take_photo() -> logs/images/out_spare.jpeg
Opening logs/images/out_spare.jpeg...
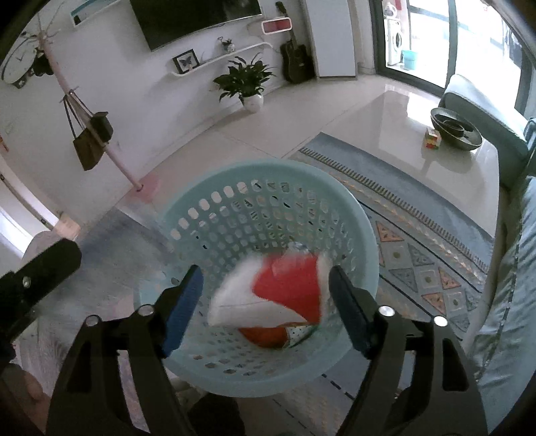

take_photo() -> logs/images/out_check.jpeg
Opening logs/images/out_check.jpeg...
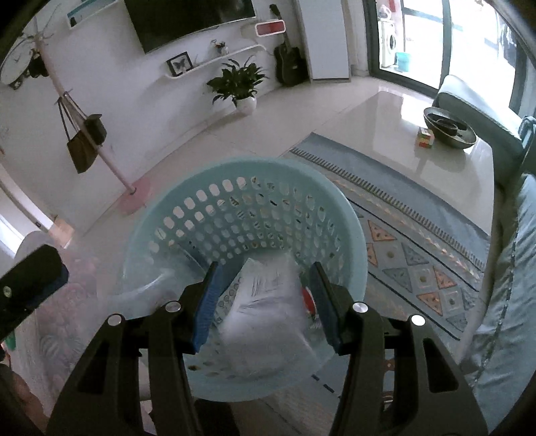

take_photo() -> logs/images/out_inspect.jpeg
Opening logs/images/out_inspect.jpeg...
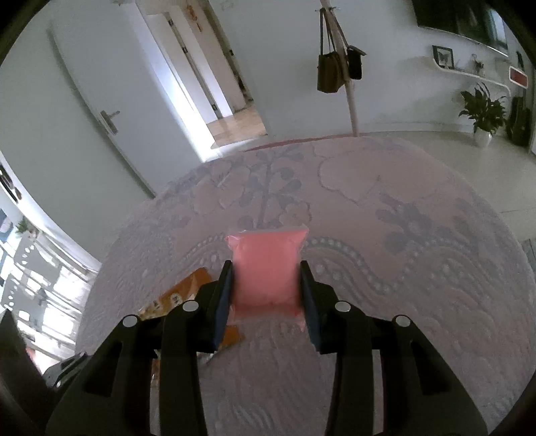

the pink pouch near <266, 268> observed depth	0.11 m
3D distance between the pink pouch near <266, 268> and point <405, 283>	0.10 m
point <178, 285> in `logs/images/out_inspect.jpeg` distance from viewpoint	0.17 m
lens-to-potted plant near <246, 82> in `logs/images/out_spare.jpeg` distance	1.41 m
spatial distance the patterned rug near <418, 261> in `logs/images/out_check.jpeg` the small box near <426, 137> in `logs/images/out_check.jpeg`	0.48 m
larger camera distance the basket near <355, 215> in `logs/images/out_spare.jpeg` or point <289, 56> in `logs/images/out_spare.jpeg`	point <289, 56> in `logs/images/out_spare.jpeg`
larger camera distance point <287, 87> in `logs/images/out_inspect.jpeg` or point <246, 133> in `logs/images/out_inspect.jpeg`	point <246, 133> in `logs/images/out_inspect.jpeg`
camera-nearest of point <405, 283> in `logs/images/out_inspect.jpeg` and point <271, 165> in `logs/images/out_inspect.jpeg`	point <405, 283> in `logs/images/out_inspect.jpeg`
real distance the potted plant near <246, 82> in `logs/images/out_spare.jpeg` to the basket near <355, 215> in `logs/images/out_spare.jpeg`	1.66 m
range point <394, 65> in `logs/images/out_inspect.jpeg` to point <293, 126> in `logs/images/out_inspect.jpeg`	0.95 m
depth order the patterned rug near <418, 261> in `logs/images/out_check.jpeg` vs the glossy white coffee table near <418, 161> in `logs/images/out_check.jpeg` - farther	the glossy white coffee table
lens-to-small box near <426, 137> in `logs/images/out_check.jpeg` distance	0.54 m
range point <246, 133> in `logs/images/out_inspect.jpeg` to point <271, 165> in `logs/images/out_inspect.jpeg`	2.02 m
